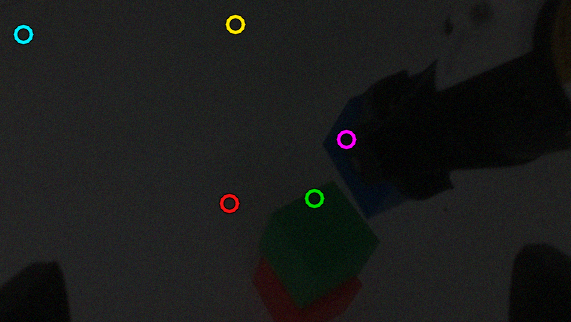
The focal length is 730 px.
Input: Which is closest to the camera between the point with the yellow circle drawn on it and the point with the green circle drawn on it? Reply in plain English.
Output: The nearer to the camera, of the point with the yellow circle drawn on it and the point with the green circle drawn on it, is the point with the green circle drawn on it.
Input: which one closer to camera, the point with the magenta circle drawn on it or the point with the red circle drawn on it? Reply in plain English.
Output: Between the point with the magenta circle drawn on it and the point with the red circle drawn on it, the lens is nearest to the point with the magenta circle drawn on it.
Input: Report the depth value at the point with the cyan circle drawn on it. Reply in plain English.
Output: The range from the camera to the point with the cyan circle drawn on it is 0.64 m.
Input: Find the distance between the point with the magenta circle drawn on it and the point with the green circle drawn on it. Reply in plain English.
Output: The estimated distance from the point with the green circle drawn on it to the point with the magenta circle drawn on it is 0.09 m.
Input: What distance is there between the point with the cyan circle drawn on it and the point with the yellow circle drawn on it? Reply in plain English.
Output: The segment joining the point with the cyan circle drawn on it and the point with the yellow circle drawn on it has a length of 0.19 m.
